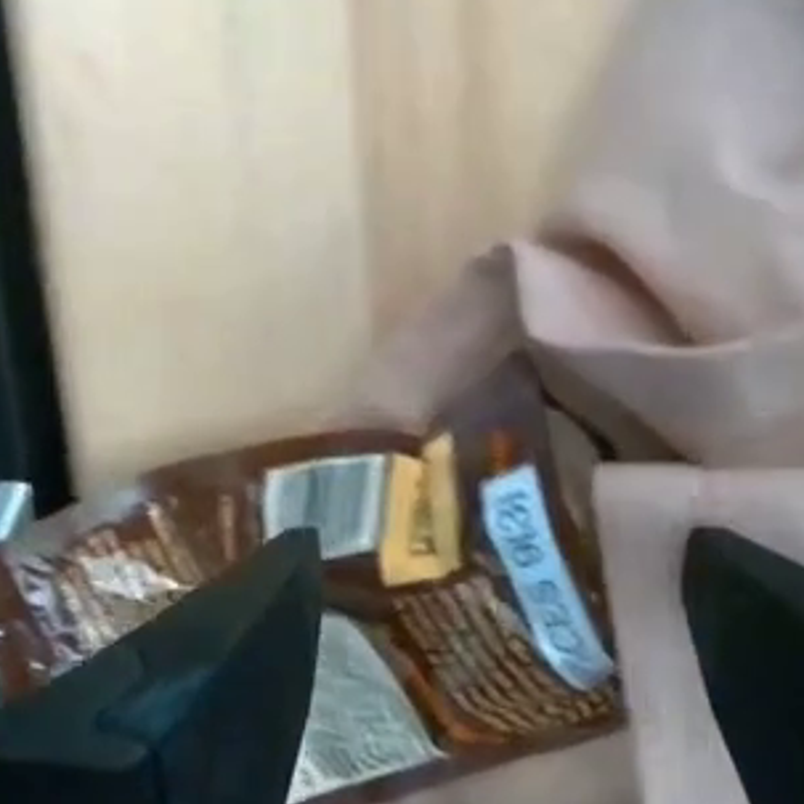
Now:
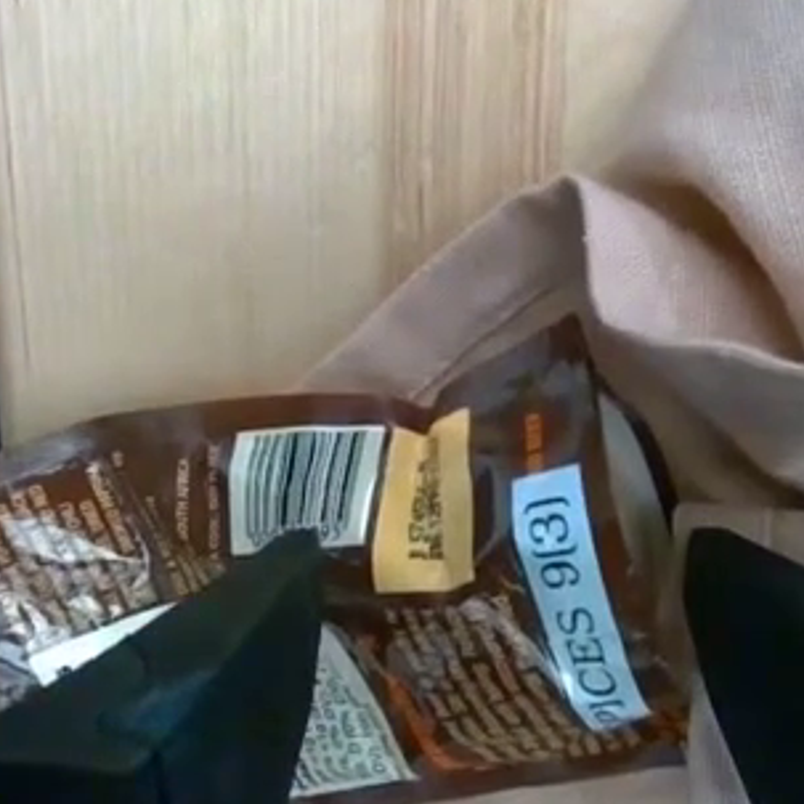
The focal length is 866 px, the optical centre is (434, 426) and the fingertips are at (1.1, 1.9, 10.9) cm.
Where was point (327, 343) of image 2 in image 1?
[336, 392]
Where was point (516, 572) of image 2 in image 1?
[492, 556]
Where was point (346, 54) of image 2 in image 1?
[331, 162]
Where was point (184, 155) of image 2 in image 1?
[210, 253]
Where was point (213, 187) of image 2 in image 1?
[235, 276]
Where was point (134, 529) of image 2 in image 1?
[190, 560]
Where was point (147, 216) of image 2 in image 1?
[184, 303]
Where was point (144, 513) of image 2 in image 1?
[198, 545]
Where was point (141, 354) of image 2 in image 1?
[188, 415]
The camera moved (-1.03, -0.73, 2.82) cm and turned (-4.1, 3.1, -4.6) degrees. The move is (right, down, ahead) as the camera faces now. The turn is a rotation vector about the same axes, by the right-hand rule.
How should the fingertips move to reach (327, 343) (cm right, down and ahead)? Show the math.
In image 1: (336, 392)
Lens distortion: small
Without the rotation = (336, 392) rotated by (4.1, -3.1, 4.6) degrees = (293, 319)
Disparity in x = 293 − 327 = -34 px
Pixels from centre = 293 − 434 = -141 px
Depth = (focal length × move right − pixels from centre × move ahead) ÷ disparity = (866 × (-1.03) − (-141) × 2.82) ÷ (-34) = (-891.98 − (-397.62)) ÷ (-34) = -494.36 ÷ (-34) = 14.5 cm
Right of the camera = (x − centre x) × depth ÷ focal length = (327 − 434) × 14.5 ÷ 866 = -1.8 cm
Down from the camera = (y − centre y) × depth ÷ focal length = (343 − 426) × 14.5 ÷ 866 = -1.4 cm
Offset = (right, down, depth) − fingertips = (-1.8, -1.4, 14.5) − (1.1, 1.9, 10.9) = (-2.9, -3.3, 3.6) cm
Is that point where the fingertips would close? no
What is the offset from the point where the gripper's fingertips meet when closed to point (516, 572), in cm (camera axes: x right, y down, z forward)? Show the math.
In image 1: (492, 556)
Lens distortion: small
Without the rotation = (492, 556) rotated by (4.1, -3.1, 4.6) degrees = (437, 495)
Disparity in x = 437 − 516 = -79 px
Pixels from centre = 437 − 434 = 3 px
Depth = (focal length × move right − pixels from centre × move ahead) ÷ disparity = (866 × (-1.03) − 3 × 2.82) ÷ (-79) = (-891.98 − 8.46) ÷ (-79) = -900.44 ÷ (-79) = 11.4 cm
Right of the camera = (x − centre x) × depth ÷ focal length = (516 − 434) × 11.4 ÷ 866 = 1.1 cm
Down from the camera = (y − centre y) × depth ÷ focal length = (572 − 426) × 11.4 ÷ 866 = 1.9 cm
Offset = (right, down, depth) − fingertips = (1.1, 1.9, 11.4) − (1.1, 1.9, 10.9) = (0.0, 0.0, 0.5) cm
Is that point where the fingertips would close? yes
